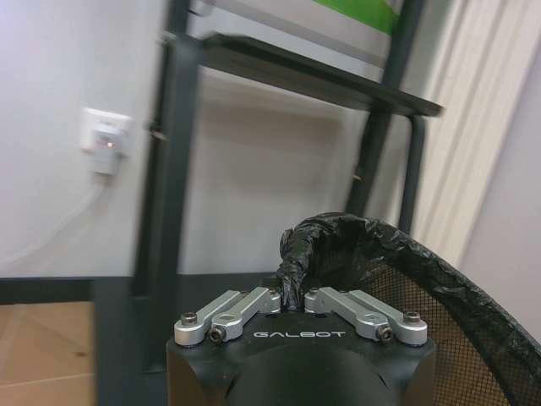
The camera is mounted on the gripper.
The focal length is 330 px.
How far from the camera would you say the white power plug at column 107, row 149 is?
0.661 m.
